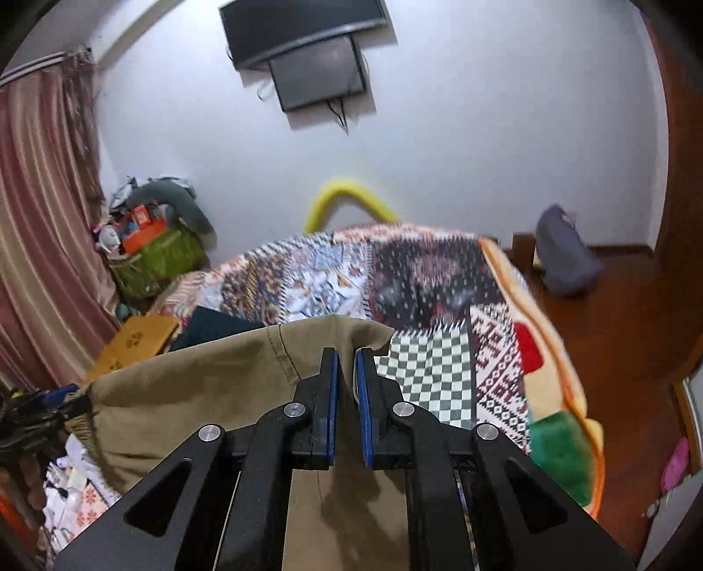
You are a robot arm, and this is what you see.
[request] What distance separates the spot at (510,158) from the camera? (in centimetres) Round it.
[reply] 104 cm
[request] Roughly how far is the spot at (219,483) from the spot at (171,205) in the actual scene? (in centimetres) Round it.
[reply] 172 cm
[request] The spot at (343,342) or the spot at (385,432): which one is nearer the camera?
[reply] The spot at (385,432)
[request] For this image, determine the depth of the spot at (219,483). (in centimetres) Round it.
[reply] 5 cm
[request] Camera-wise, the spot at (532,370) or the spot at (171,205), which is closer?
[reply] The spot at (532,370)
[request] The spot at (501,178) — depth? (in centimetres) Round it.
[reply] 112 cm
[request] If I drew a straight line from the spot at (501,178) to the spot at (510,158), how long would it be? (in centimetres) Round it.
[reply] 12 cm
